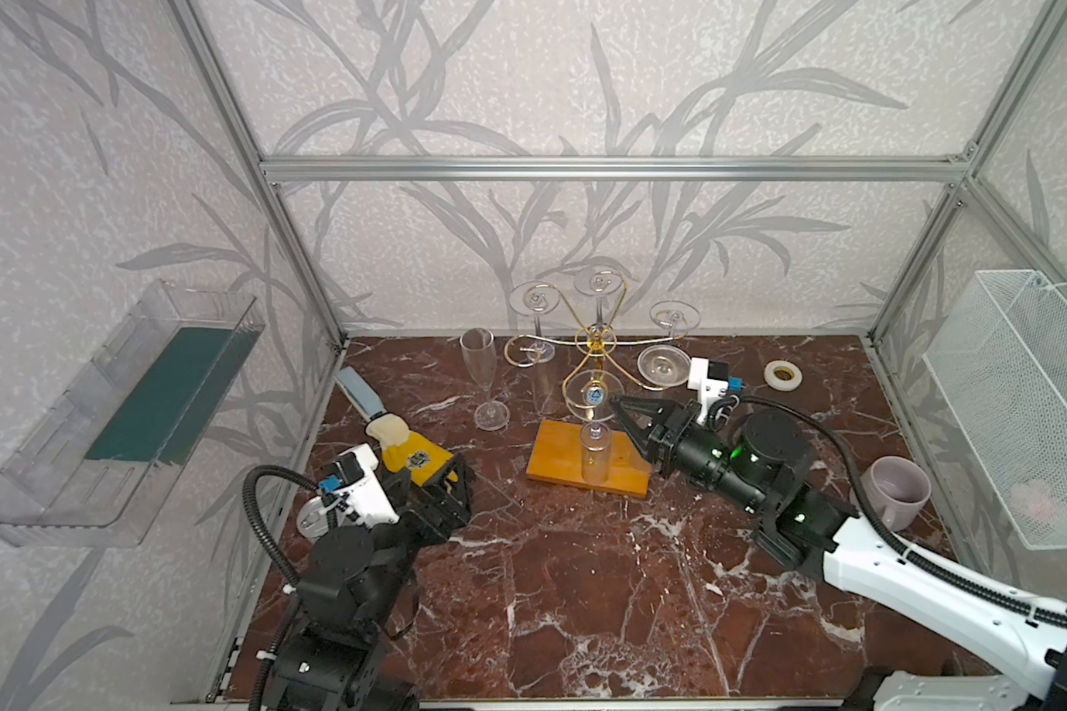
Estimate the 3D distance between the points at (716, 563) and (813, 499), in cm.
37.0
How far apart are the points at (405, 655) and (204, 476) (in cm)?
40.4
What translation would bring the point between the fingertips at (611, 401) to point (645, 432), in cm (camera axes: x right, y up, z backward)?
3.6, -3.4, 4.8
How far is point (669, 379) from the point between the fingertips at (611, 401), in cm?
8.8
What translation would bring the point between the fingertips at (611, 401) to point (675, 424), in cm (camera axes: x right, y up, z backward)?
6.5, -2.3, 7.5
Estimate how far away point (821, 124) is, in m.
0.94
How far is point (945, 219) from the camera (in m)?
1.03
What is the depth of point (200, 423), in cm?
68.5
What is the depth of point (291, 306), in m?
1.11
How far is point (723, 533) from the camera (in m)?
0.95
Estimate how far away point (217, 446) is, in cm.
89.2
